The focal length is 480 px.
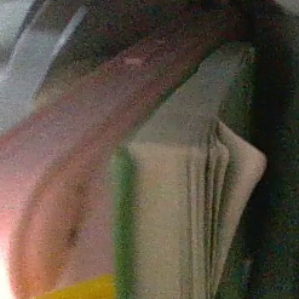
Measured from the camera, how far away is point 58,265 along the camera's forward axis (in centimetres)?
8.8

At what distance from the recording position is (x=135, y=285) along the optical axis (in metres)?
0.076

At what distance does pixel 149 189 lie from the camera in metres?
0.072

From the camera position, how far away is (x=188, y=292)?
0.075 metres

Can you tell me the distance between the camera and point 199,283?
0.074m

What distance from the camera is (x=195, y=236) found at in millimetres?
73
